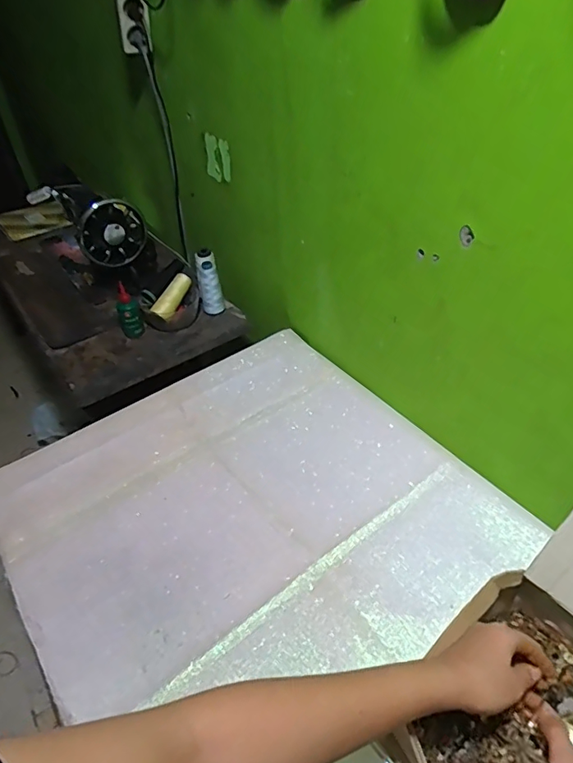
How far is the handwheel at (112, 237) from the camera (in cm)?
101.0
